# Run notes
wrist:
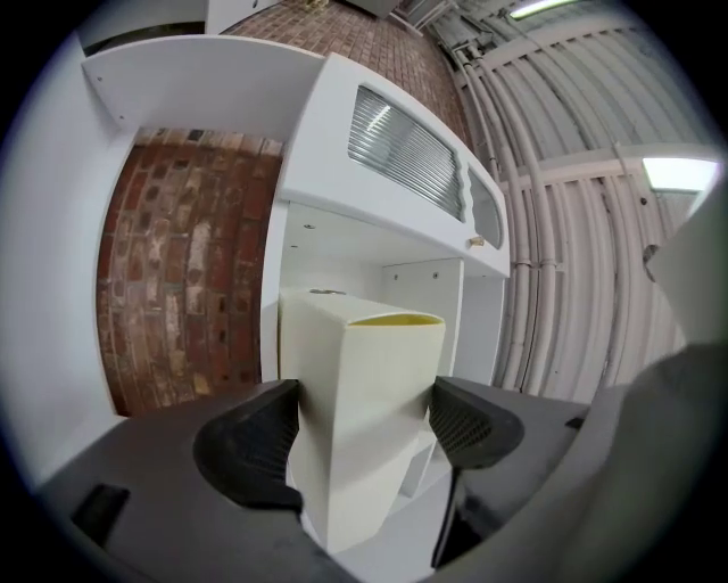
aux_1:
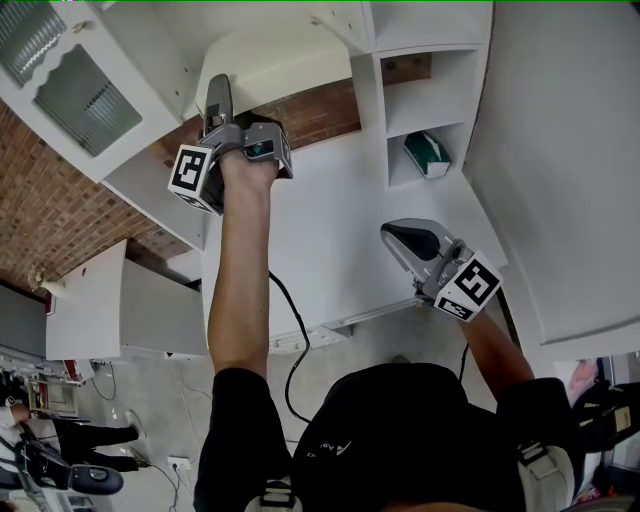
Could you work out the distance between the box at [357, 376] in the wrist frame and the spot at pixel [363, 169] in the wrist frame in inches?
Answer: 8.1
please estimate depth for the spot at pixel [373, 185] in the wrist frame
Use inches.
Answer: 7.1
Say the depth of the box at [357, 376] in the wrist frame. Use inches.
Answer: 2.5
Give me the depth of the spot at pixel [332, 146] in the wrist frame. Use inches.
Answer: 6.0
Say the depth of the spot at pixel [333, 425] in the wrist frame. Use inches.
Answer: 2.4
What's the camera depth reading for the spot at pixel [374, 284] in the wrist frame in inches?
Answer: 20.2
